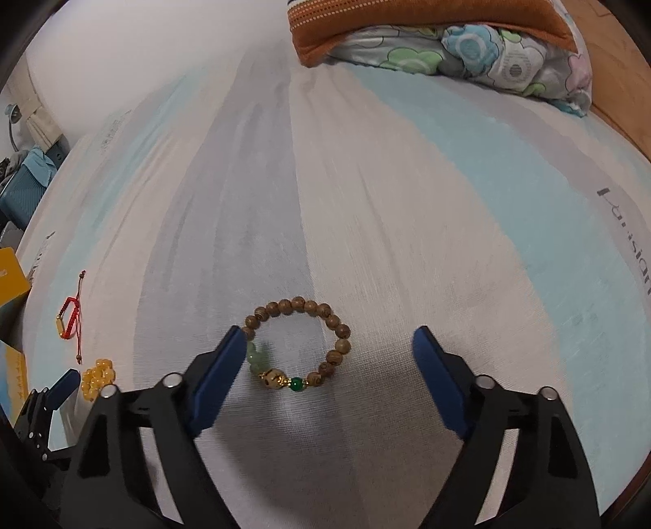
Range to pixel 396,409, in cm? 11.2 centimetres, roughly.
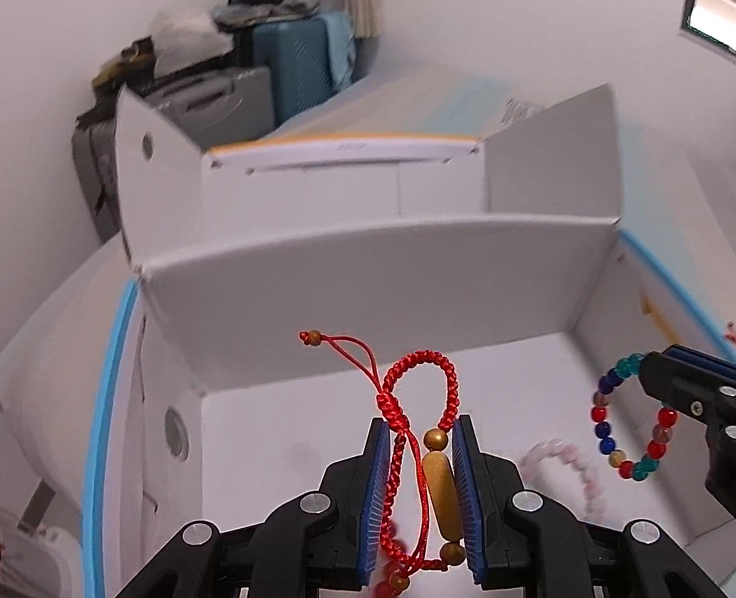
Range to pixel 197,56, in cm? 67.2 centimetres, roughly.
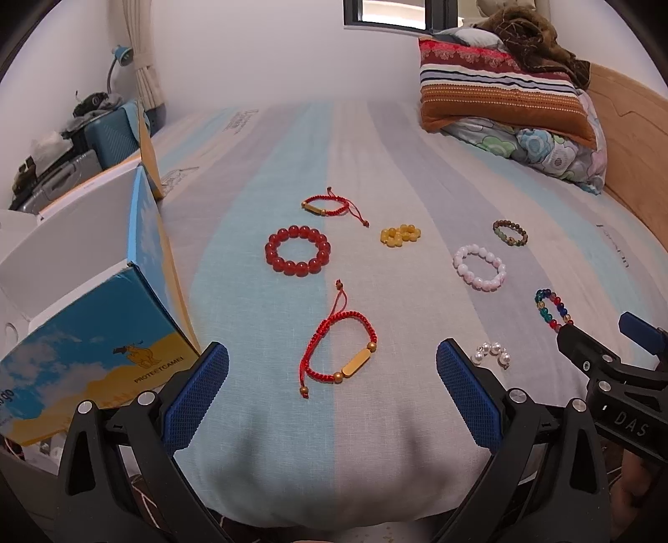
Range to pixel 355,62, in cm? 88.9 centimetres, roughly.
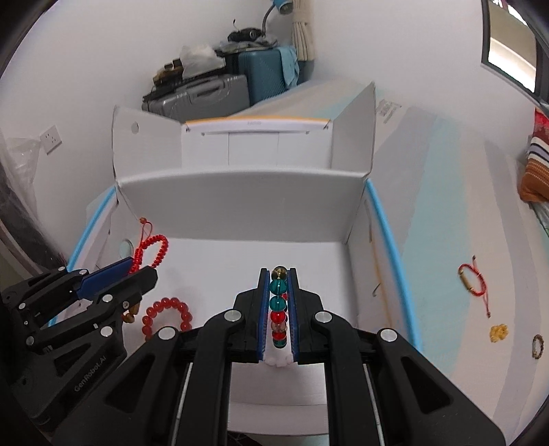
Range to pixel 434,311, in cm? 21.7 centimetres, roughly.
